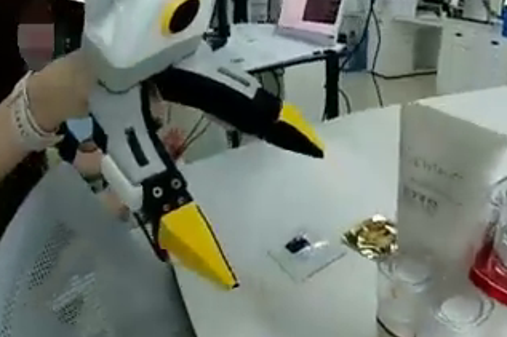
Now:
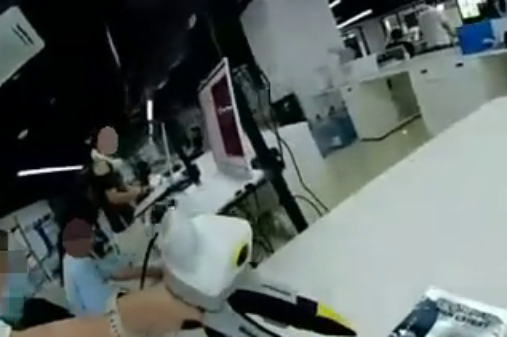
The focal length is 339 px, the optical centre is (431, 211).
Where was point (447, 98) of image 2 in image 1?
[468, 67]
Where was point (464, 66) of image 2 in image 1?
[499, 46]
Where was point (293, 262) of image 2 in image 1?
[349, 133]
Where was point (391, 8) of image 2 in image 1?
out of view
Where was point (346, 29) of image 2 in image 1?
out of view
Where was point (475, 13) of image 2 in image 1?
out of view
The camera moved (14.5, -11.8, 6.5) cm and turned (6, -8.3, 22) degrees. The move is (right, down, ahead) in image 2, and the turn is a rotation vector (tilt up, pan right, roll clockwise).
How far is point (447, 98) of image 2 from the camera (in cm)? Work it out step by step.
Same point in image 1: (468, 67)
Lens distortion: too large to triangulate
Depth ≈ 276.5 cm
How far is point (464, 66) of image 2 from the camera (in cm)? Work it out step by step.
Same point in image 1: (499, 46)
Lens distortion: too large to triangulate
Depth ≈ 249.8 cm
